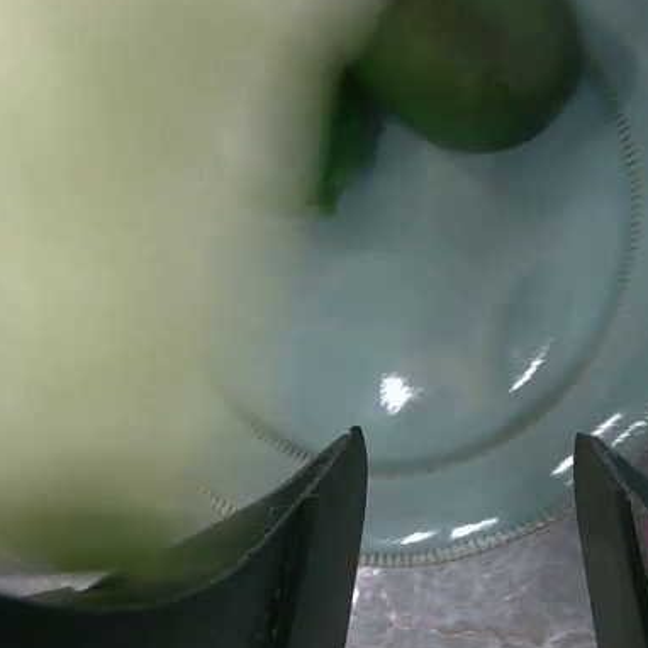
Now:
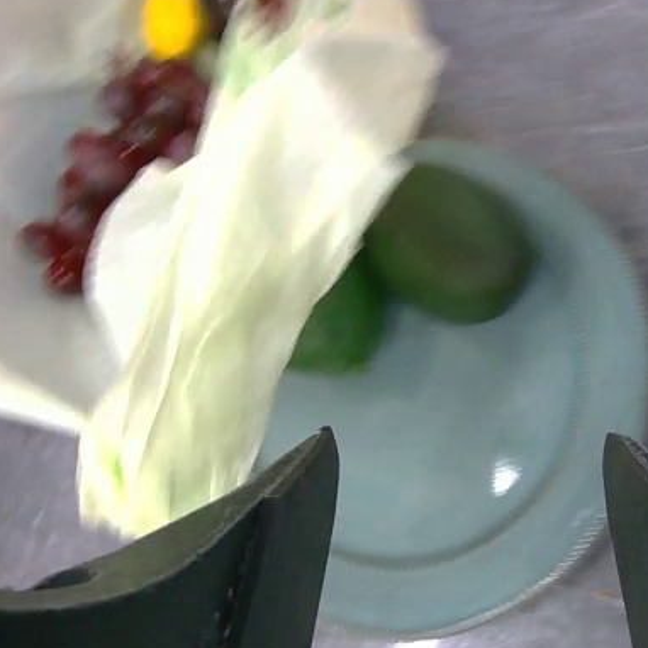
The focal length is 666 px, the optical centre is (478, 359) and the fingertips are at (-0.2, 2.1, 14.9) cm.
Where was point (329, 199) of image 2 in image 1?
out of view
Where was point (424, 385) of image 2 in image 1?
[413, 238]
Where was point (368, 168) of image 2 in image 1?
out of view
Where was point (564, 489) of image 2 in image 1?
[594, 388]
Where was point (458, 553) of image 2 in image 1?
[448, 461]
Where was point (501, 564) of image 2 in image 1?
[504, 478]
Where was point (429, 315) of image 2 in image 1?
[428, 135]
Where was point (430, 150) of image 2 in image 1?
out of view
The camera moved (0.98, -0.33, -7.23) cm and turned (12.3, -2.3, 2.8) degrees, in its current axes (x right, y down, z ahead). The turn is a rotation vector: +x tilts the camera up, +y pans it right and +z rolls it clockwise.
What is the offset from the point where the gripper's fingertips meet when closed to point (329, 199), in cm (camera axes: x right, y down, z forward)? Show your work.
Same point in image 1: out of view, so can't triangulate
Estimated depth ≈ 18.8 cm
Right of the camera = (x − centre x) × depth / focal length = (329 − 478) × 18.8 / 666 = -4.2 cm
Down from the camera = (y − centre y) × depth / focal length = (199 − 359) × 18.8 / 666 = -4.5 cm
Offset = (right, down, depth) − fingertips = (-4.2, -4.5, 18.8) − (-0.2, 2.1, 14.9) = (-4.0, -6.6, 3.9) cm
Between the fingers? no
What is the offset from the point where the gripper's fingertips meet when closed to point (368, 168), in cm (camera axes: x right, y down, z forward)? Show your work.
Same point in image 1: out of view, so can't triangulate
Estimated depth ≈ 18.6 cm
Right of the camera = (x − centre x) × depth / focal length = (368 − 478) × 18.6 / 666 = -3.1 cm
Down from the camera = (y − centre y) × depth / focal length = (168 − 359) × 18.6 / 666 = -5.3 cm
Offset = (right, down, depth) − fingertips = (-3.1, -5.3, 18.6) − (-0.2, 2.1, 14.9) = (-2.9, -7.4, 3.7) cm
Between the fingers? no
